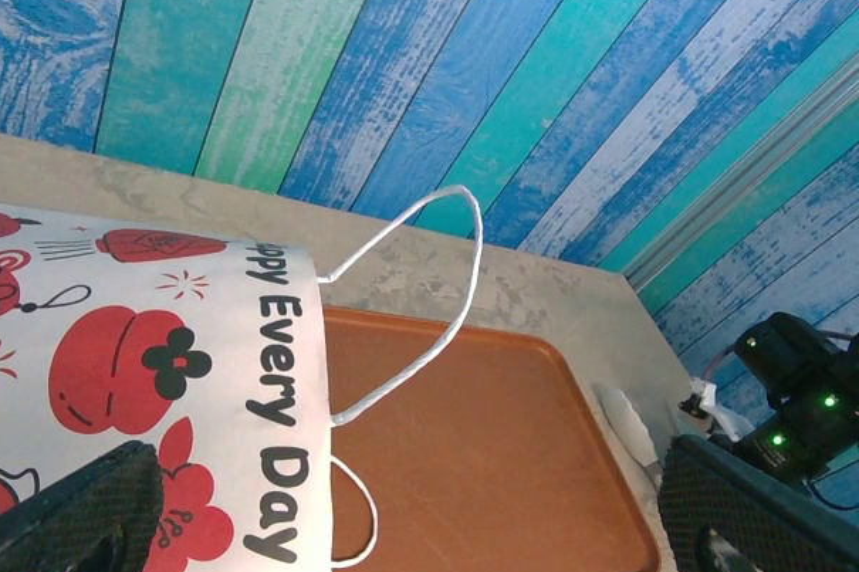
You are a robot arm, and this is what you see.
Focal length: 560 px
What's the remaining forward stroke to the bag at (121, 361)? A rough figure will do.
11 centimetres

To grab the bag at (121, 361), do I steer left or right?
left

